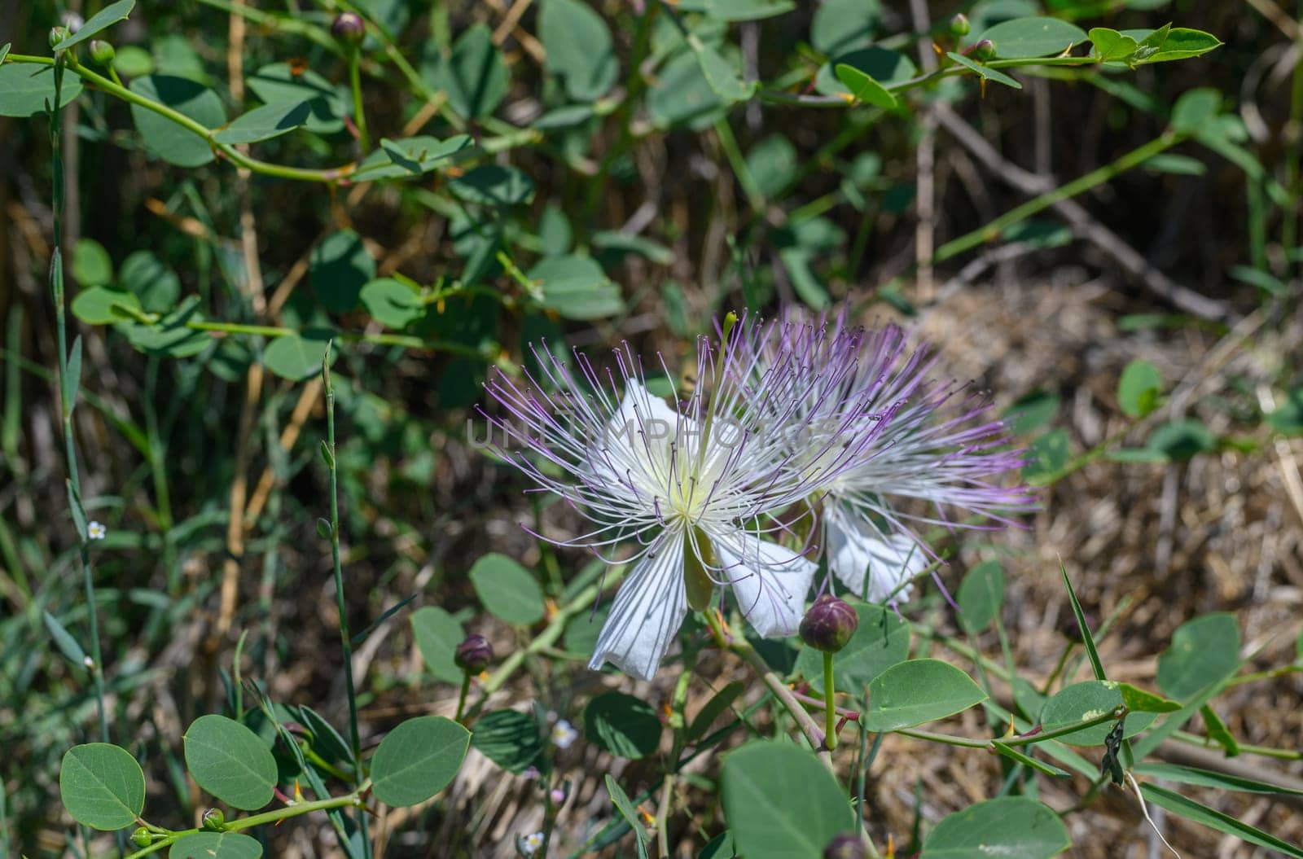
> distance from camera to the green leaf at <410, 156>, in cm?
32.9 cm
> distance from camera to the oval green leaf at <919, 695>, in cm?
27.2 cm
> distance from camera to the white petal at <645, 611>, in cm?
29.1 cm
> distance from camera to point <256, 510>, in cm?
42.4 cm
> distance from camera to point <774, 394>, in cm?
30.2 cm
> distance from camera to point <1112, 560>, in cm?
45.2 cm
